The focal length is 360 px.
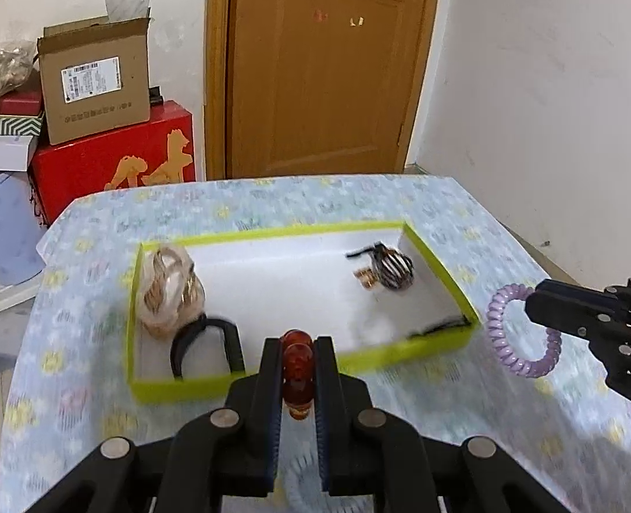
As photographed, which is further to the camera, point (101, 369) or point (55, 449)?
point (101, 369)

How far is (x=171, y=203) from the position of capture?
421 millimetres

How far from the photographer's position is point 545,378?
10.78 inches

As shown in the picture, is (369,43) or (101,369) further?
(369,43)

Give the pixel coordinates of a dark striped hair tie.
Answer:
(391,269)

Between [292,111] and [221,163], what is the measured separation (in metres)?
0.28

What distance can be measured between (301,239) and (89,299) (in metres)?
0.22

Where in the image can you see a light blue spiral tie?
[318, 501]

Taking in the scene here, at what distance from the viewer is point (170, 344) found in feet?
0.86

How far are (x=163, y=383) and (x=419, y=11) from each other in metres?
1.45

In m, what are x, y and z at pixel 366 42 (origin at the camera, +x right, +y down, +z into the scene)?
(0.183, -0.733, 1.066)

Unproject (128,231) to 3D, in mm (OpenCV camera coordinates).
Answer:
(-213, -29, 368)

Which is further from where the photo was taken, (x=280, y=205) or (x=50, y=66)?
(x=50, y=66)

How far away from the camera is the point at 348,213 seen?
447mm

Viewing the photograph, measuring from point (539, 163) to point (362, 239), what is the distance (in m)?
1.09

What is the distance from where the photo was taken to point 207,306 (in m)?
0.30

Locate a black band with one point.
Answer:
(209, 347)

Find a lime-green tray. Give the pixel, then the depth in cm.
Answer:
(272,282), 33.3 cm

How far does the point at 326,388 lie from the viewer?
87mm

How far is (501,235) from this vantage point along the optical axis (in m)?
0.46

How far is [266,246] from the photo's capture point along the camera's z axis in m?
0.35
